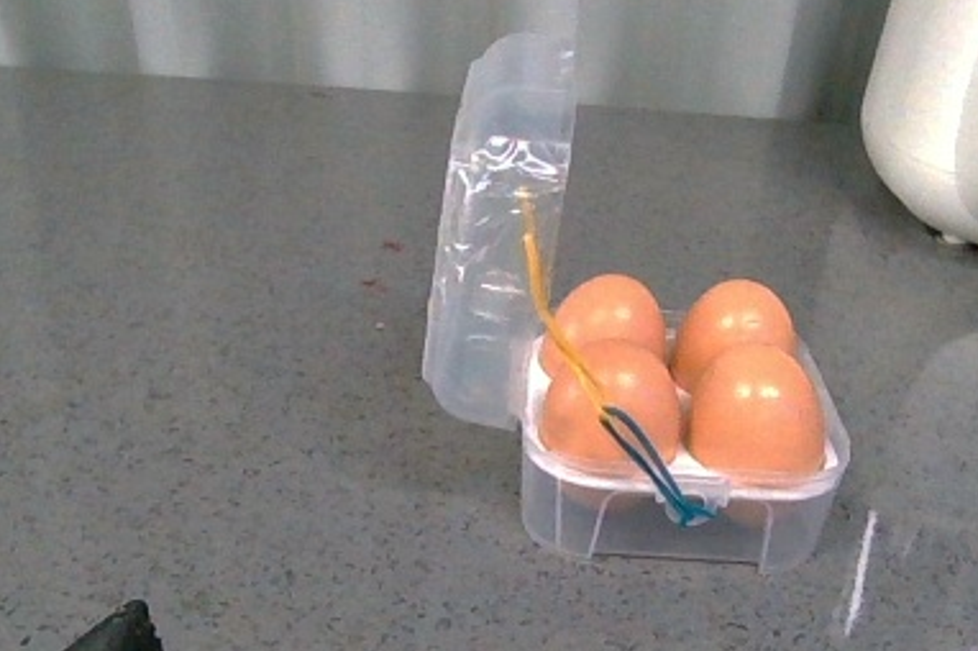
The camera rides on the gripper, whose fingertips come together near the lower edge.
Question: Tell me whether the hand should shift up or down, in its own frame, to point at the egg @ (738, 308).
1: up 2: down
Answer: 2

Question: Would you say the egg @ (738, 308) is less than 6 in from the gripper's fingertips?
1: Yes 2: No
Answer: 2

